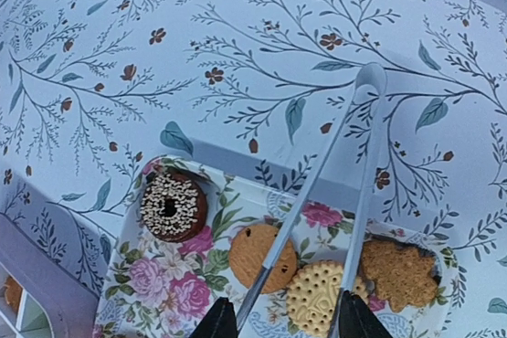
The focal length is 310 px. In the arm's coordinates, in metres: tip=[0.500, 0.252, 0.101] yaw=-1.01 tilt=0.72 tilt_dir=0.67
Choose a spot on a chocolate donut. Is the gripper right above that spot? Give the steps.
Chocolate donut: pixel (174, 209)
Spot straight below the gripper: (300, 279)
Gap right in the picture ≈ -0.076 m
Gap up in the picture ≈ 0.041 m
Picture right, in the arm's axes = (cos(yaw), sin(yaw)) = (cos(-1.01), sin(-1.01)) = (0.532, -0.847)
Picture up, in the arm's axes = (-sin(yaw), cos(yaw)) = (0.847, 0.532)
Move = gap right * picture right + gap up * picture up = -0.076 * (0.532, -0.847) + 0.041 * (0.847, 0.532) = (-0.006, 0.086) m
New position = tip + move = (0.500, 0.252) + (-0.006, 0.086) = (0.494, 0.338) m
Length of the move = sqrt((-0.006)^2 + 0.086^2) = 0.086 m
Lined up (within 0.02 m)? 0.086 >= 0.02, so no
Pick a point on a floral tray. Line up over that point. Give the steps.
Floral tray: pixel (161, 287)
Spot straight below the gripper: (300, 279)
Gap right in the picture ≈ -0.095 m
Gap up in the picture ≈ -0.011 m
Picture right, in the arm's axes = (cos(yaw), sin(yaw)) = (cos(-1.01), sin(-1.01)) = (0.532, -0.847)
Picture up, in the arm's axes = (-sin(yaw), cos(yaw)) = (0.847, 0.532)
Move = gap right * picture right + gap up * picture up = -0.095 * (0.532, -0.847) + (-0.011) * (0.847, 0.532) = (-0.060, 0.075) m
New position = tip + move = (0.500, 0.252) + (-0.060, 0.075) = (0.440, 0.327) m
Length of the move = sqrt((-0.060)^2 + 0.075^2) = 0.096 m
Already lined up (within 0.02 m)? 0.096 >= 0.02, so no
